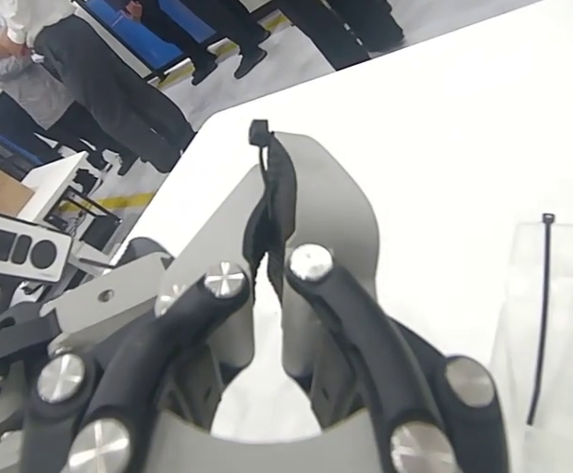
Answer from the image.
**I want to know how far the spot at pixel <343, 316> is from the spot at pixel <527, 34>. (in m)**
About 0.36 metres

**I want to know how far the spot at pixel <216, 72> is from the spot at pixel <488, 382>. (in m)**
About 2.90 metres

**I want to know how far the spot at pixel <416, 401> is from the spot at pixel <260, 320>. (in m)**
About 0.29 metres

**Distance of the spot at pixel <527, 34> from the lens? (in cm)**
About 32 centimetres

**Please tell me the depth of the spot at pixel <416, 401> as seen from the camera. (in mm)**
About 67 millimetres

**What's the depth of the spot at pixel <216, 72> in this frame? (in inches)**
About 106 inches

